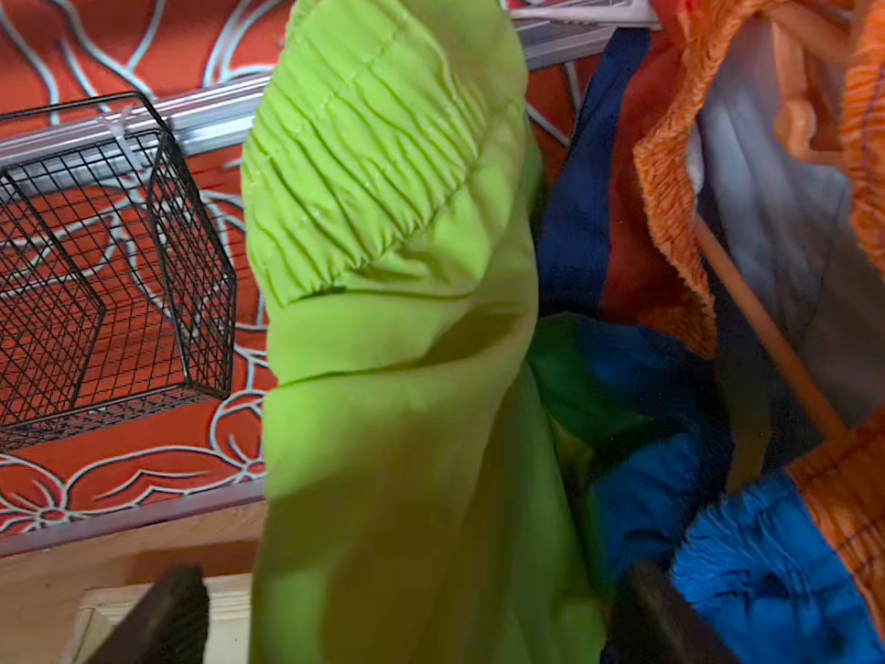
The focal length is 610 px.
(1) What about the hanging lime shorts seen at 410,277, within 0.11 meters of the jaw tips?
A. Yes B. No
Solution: A
